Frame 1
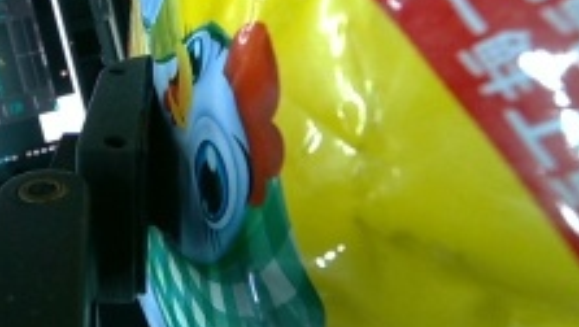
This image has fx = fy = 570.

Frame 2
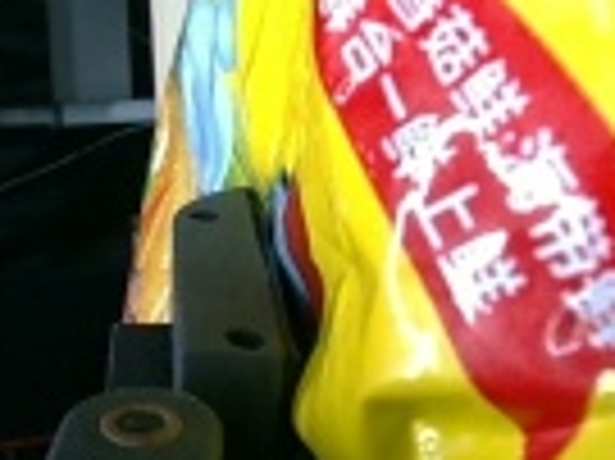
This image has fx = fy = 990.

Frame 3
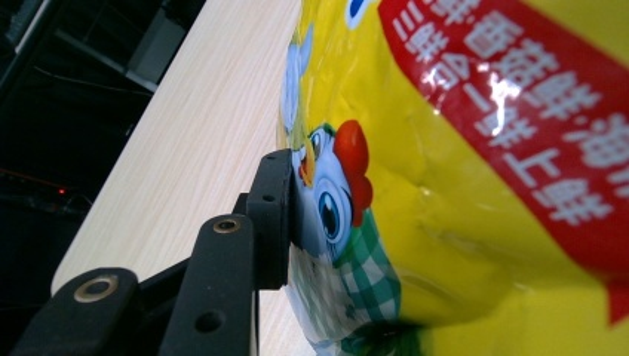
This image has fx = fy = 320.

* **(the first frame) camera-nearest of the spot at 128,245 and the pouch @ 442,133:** The pouch @ 442,133
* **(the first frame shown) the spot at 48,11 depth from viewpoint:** 2404 millimeters
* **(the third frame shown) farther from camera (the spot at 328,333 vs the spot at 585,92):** The spot at 328,333
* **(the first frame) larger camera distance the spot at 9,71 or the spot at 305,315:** The spot at 9,71
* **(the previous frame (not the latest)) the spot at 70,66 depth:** 1754 millimeters
